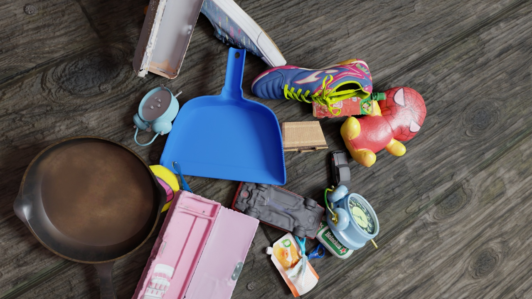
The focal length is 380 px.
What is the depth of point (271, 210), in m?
0.76
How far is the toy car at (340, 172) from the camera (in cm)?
85.5
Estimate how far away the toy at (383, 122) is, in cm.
86.1
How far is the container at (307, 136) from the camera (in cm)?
80.6
